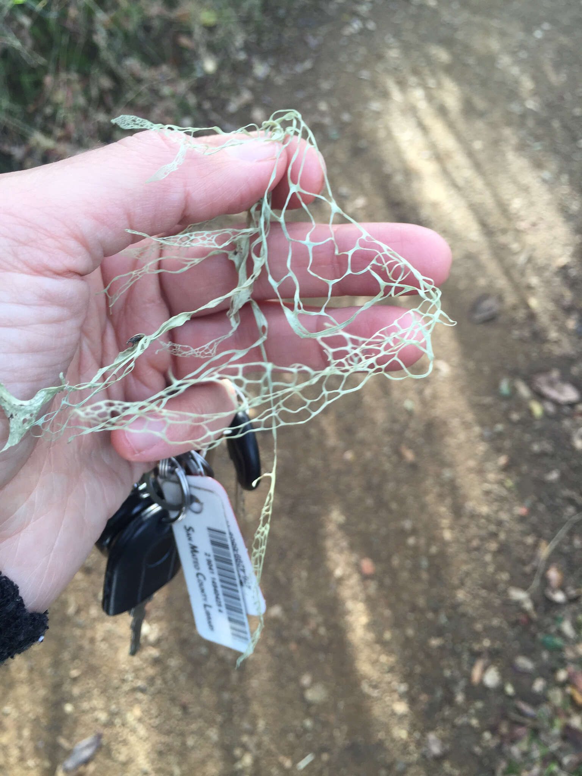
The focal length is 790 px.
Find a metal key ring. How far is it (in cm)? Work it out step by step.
Pixel: (168, 474)
Endpoints: (164, 459), (177, 521)
Size in pixels = sqrt((177 - 164)**2 + (521 - 459)**2) = 63 px
Physical size ~ 2.0 cm
Distance from the camera = focal length * physical size / size in pixels = 790 * 2.0 / 63 = 25.1 cm
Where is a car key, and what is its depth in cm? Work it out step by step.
Pixel: (137, 558)
Endpoints: (130, 653), (143, 485)
Size in pixels = sqrt((143 - 130)**2 + (653 - 485)**2) = 169 px
Physical size ~ 5.4 cm
Distance from the camera = focal length * physical size / size in pixels = 790 * 5.4 / 169 = 25.2 cm
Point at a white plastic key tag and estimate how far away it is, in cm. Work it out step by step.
Pixel: (215, 564)
Endpoints: (195, 476), (238, 651)
Size in pixels = sqrt((238 - 195)**2 + (651 - 476)**2) = 180 px
Physical size ~ 5.7 cm
Distance from the camera = focal length * physical size / size in pixels = 790 * 5.7 / 180 = 25.0 cm
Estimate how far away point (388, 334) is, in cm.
24.9
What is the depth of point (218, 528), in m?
0.246
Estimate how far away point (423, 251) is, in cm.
25.2
